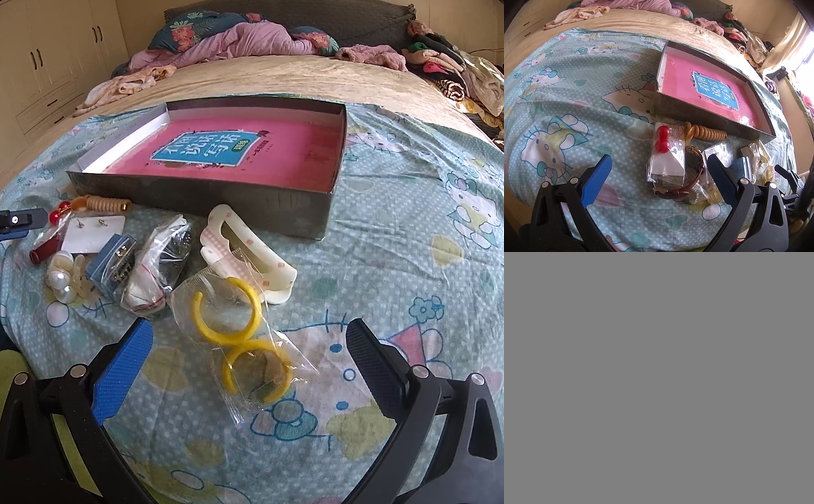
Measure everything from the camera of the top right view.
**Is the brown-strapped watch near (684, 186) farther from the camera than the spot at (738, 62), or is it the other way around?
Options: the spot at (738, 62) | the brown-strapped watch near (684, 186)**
the spot at (738, 62)

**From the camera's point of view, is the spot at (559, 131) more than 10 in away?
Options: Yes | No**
No

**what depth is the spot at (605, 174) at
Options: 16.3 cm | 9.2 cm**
9.2 cm

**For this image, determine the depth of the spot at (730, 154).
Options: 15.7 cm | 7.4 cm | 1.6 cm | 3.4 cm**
15.7 cm

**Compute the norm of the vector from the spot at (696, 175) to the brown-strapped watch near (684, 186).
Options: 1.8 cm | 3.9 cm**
1.8 cm

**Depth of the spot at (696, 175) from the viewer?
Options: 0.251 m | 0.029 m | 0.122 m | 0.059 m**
0.122 m

